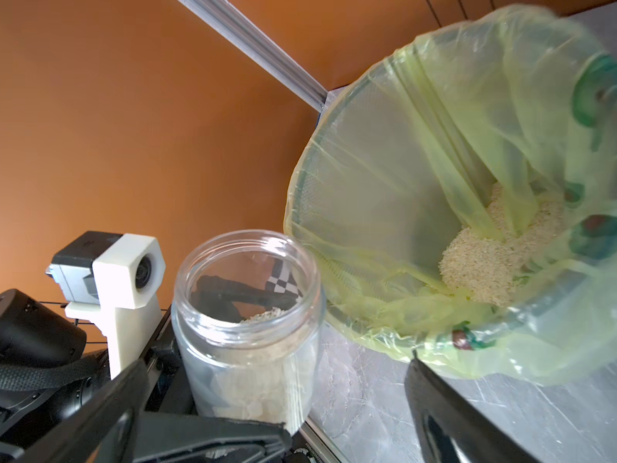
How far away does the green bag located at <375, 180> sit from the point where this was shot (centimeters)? Somewhere near 33.0 cm.
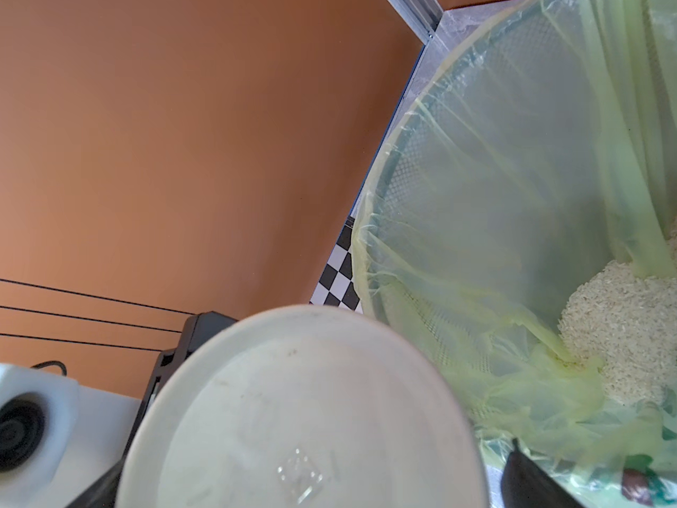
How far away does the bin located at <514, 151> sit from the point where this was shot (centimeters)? Somewhere near 27.2 cm.
